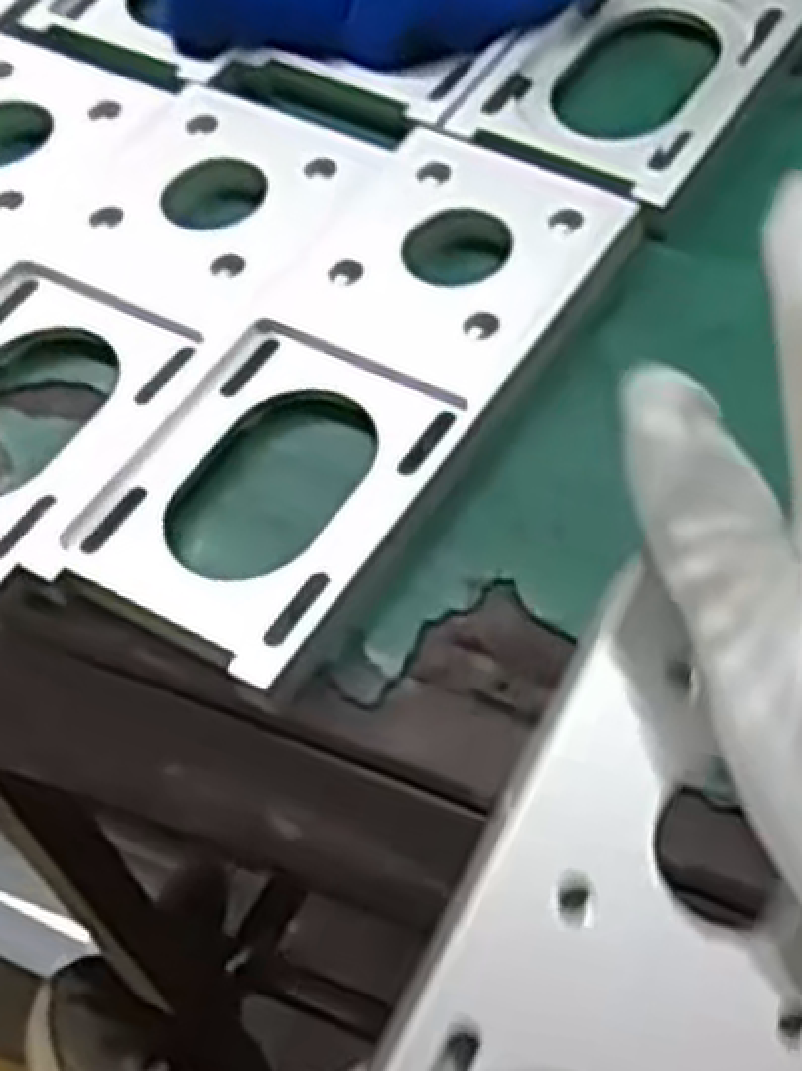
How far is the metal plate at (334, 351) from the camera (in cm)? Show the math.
Edge pixels: (532, 163), (159, 619)
Physical size ≈ 17.6 cm
Size in pixels = √((532 - 159)² + (619 - 163)²) = 589 px
Focal length ≈ 1550 px
Depth = focal length × physical size / size in pixels = 1550 × 17.6 / 589 = 46.3 cm
